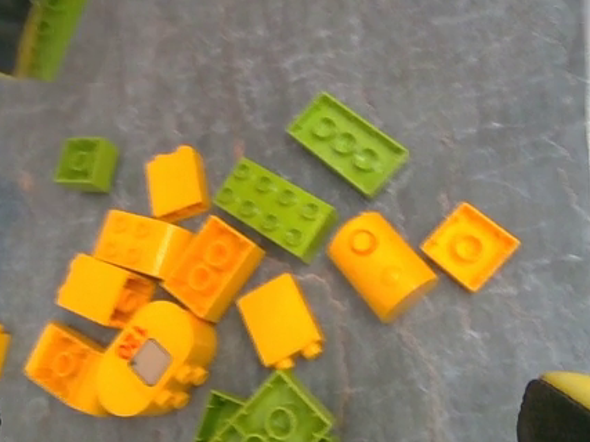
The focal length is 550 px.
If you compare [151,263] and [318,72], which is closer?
[151,263]

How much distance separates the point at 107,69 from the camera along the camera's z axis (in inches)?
15.43

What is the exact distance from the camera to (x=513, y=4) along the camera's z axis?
0.311 m

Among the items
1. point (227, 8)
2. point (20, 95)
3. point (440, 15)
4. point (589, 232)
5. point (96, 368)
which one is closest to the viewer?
point (589, 232)

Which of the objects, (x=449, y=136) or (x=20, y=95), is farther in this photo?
(x=20, y=95)

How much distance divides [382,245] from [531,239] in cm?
7.3

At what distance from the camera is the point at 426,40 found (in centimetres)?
32.0

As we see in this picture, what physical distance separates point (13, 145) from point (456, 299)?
33.4 cm

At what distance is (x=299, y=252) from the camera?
0.282m

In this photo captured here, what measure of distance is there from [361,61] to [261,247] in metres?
0.128

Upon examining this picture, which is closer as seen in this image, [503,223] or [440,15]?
[503,223]

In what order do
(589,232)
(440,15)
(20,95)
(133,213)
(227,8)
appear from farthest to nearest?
(20,95)
(227,8)
(133,213)
(440,15)
(589,232)

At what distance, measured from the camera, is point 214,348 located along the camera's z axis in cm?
29.7

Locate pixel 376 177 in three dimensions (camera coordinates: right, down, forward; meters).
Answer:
(0.043, -0.023, 0.293)

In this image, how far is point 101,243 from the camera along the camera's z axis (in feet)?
1.059

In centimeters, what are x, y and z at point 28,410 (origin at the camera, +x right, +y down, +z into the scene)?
(-16.2, 11.6, 32.3)

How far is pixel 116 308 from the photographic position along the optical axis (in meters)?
0.303

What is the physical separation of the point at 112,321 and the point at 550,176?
24.2cm

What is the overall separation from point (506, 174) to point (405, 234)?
0.059 metres

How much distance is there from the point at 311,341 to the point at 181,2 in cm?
26.8

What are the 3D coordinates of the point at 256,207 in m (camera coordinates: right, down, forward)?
(-0.021, -0.007, 0.295)

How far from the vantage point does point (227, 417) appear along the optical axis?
26.9 cm

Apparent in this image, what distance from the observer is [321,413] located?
0.761 feet
